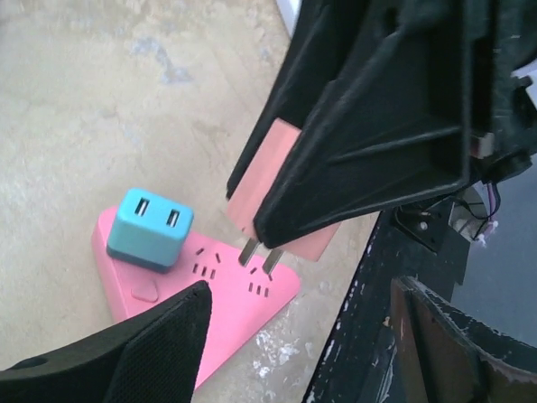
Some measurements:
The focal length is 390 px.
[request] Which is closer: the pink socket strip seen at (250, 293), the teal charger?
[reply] The teal charger.
